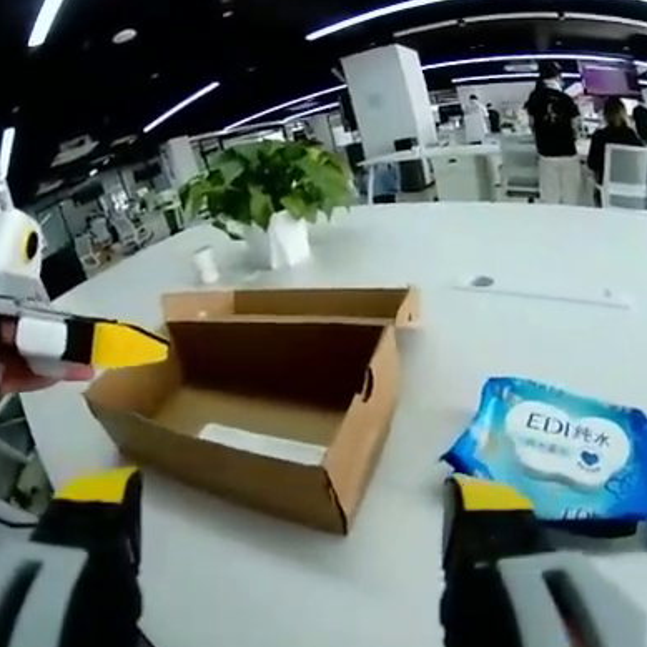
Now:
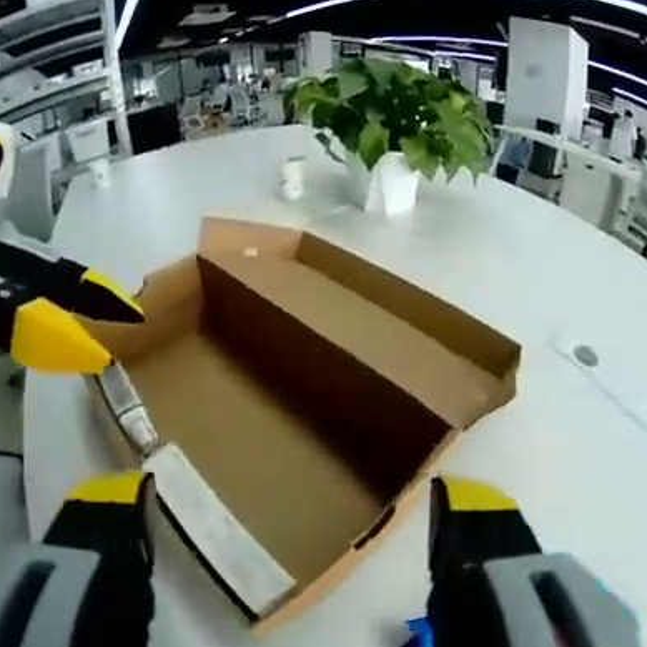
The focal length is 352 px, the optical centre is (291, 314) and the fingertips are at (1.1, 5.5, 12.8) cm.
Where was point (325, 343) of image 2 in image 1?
[282, 327]
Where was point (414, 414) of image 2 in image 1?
[357, 334]
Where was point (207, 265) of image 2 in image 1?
[177, 326]
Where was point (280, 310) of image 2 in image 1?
[244, 324]
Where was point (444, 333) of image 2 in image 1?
[362, 307]
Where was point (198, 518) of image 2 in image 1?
[244, 443]
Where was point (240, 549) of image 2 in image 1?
[281, 446]
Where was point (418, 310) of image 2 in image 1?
[337, 303]
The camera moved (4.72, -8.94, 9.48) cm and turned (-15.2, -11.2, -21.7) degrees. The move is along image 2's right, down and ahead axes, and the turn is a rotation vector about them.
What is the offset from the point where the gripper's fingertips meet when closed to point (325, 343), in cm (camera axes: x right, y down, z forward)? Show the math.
In image 1: (282, 327)
Lens distortion: small
With the camera's turn undone = (282, 327) rotated by (15.2, 11.2, 21.7) degrees = (365, 243)
Disparity in y = 243 - 343 = -100 px
Pixels from centre = 243 - 314 = -71 px
Depth = (focal length * move down - pixels from centre * move ahead) / disparity = (352 * (-8.94) - (-71) * 9.48) / (-100) = (-3146.88 - (-673.08)) / (-100) = -2473.8 / (-100) = 24.7 cm
Right of the camera = (x - centre x) * depth / focal length = (325 - 291) * 24.7 / 352 = 2.4 cm
Down from the camera = (y - centre y) * depth / focal length = (343 - 314) * 24.7 / 352 = 2.0 cm
Offset = (right, down, depth) - fingertips = (2.4, 2.0, 24.7) - (1.1, 5.5, 12.8) = (1.3, -3.5, 11.9) cm
Would closing now pinch that exact spot? no
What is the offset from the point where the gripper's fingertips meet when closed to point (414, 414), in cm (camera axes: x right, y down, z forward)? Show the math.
In image 1: (357, 334)
Lens distortion: small
With the camera's turn undone = (357, 334) rotated by (15.2, 11.2, 21.7) degrees = (437, 279)
Disparity in y = 279 - 414 = -135 px
Pixels from centre = 279 - 314 = -35 px
Depth = (focal length * move down - pixels from centre * move ahead) / disparity = (352 * (-8.94) - (-35) * 9.48) / (-135) = (-3146.88 - (-331.8)) / (-135) = -2815.08 / (-135) = 20.9 cm
Right of the camera ~ 7.9 cm
Down from the camera ~ 6.4 cm
Offset = (right, down, depth) - fingertips = (7.9, 6.4, 20.9) - (1.1, 5.5, 12.8) = (6.8, 0.9, 8.1) cm
Would closing now pinch that exact spot? no
